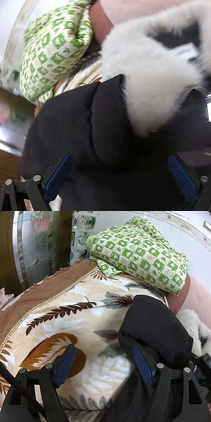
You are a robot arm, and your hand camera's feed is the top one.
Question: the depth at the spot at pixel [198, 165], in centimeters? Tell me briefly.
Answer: From where the picture was taken, the spot at pixel [198, 165] is about 8.0 cm away.

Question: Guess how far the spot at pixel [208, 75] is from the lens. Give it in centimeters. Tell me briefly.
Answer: The distance between the lens and the spot at pixel [208, 75] is 10.3 cm.

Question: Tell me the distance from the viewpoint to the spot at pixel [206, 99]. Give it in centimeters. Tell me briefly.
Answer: The camera is separated from the spot at pixel [206, 99] by 10.8 cm.

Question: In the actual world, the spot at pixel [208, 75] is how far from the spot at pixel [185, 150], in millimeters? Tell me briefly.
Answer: Between the spot at pixel [208, 75] and the spot at pixel [185, 150], the distance is 102 mm.

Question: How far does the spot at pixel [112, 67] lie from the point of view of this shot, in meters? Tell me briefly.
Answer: From where the picture was taken, the spot at pixel [112, 67] is about 0.181 m away.

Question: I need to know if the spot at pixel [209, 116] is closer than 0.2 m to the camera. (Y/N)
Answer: Y

